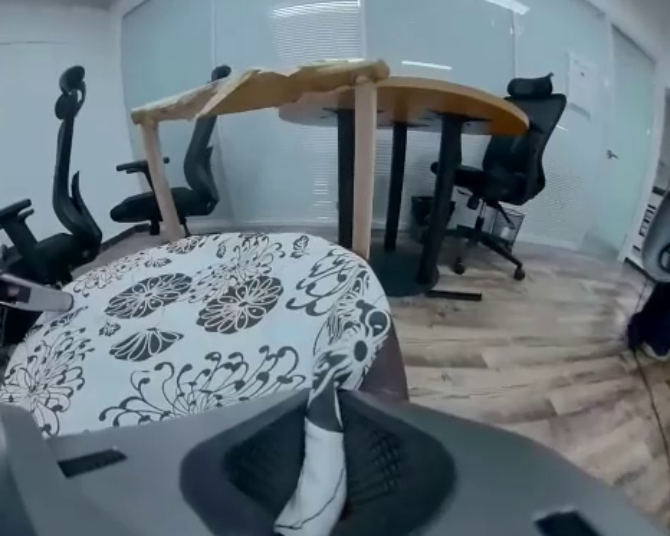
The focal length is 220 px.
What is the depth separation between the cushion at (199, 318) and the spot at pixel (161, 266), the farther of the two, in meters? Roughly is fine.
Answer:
0.06
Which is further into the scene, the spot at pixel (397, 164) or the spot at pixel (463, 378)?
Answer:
spot at pixel (397, 164)
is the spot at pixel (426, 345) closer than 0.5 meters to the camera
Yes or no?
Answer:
no
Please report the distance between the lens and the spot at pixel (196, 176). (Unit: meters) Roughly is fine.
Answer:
0.96
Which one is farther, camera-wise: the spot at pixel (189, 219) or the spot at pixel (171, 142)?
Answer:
spot at pixel (189, 219)
